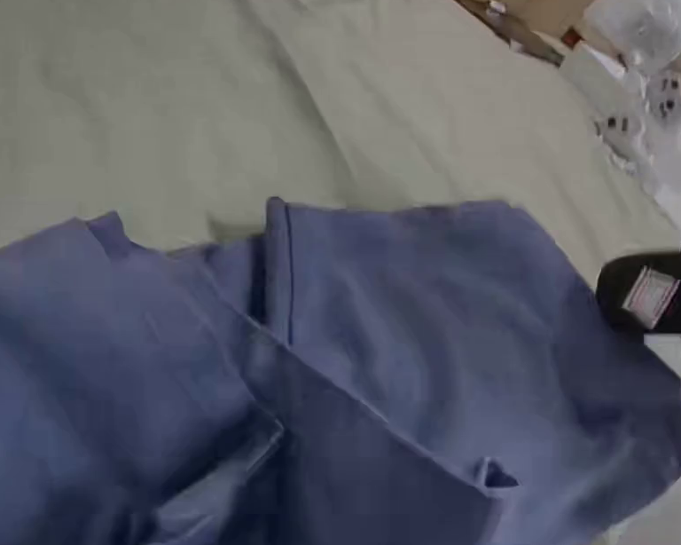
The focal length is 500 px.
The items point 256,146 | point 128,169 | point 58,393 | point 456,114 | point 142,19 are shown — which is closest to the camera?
point 58,393

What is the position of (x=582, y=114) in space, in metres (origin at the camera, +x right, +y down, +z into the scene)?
(0.332, -0.221, 0.632)

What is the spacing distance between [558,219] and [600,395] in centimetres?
19.5

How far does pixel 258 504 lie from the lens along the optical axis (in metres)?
0.116

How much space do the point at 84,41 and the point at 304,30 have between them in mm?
167

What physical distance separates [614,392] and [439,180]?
16.0cm

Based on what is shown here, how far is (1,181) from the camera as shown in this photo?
0.162 meters

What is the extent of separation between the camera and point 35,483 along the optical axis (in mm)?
103

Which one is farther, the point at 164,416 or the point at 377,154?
the point at 377,154

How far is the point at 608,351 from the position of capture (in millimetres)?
213

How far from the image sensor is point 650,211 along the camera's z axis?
0.546 metres

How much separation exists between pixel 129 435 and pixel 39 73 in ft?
0.617

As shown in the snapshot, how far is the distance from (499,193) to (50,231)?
0.928ft

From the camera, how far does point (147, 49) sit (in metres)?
0.252

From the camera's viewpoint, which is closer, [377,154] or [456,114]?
[377,154]

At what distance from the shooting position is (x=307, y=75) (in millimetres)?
308

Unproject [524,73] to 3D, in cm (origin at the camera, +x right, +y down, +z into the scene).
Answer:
(23.6, -25.6, 59.4)

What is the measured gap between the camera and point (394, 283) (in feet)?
0.641

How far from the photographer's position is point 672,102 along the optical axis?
647 mm

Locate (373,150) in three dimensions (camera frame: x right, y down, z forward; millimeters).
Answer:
(20, -71, 288)

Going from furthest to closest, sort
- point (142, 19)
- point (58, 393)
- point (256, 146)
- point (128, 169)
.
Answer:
point (142, 19) → point (256, 146) → point (128, 169) → point (58, 393)

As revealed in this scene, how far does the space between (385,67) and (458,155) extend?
0.317 ft
